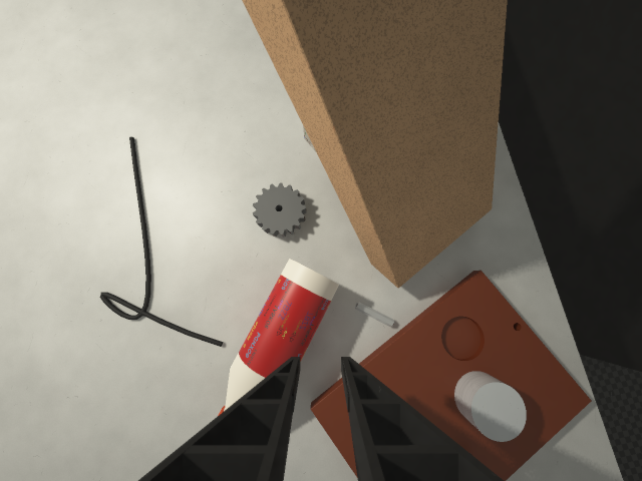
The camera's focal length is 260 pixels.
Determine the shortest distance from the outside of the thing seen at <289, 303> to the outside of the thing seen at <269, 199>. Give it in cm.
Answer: 2.6
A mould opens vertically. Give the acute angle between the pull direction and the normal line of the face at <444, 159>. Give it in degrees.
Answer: 50
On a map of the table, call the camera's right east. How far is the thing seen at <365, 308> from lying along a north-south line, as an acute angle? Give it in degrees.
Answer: 62
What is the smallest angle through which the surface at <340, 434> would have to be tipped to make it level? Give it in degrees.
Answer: 0
